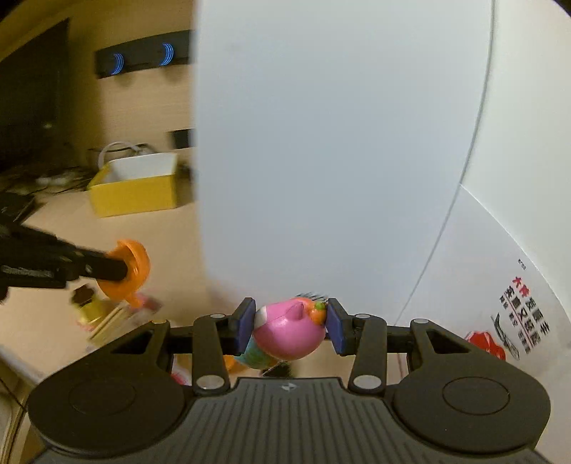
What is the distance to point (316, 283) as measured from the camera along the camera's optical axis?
280 millimetres

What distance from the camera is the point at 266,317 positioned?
0.11 metres

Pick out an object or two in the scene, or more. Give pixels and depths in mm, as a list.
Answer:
- white panel (339, 142): 197 mm
- pink toy (286, 335): 107 mm

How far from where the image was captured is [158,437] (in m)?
0.04

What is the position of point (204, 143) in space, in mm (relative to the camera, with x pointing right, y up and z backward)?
(-70, 76, -195)

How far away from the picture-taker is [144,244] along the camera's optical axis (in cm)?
41.3

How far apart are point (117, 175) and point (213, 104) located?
1.836 feet

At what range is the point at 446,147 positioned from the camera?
0.637 feet

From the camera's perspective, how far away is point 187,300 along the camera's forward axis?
12.95 inches

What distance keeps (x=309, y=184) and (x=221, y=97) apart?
0.10m

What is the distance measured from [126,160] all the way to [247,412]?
0.70 metres

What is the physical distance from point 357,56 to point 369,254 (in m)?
0.18

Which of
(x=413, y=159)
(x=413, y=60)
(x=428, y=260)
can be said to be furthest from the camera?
(x=428, y=260)

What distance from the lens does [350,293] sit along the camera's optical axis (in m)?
0.29

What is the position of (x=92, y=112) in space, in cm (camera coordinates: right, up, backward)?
(-56.7, 35.8, -53.2)

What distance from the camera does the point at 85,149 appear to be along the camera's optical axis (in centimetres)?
58.7

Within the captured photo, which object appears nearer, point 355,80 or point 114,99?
point 355,80

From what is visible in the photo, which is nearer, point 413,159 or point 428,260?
point 413,159
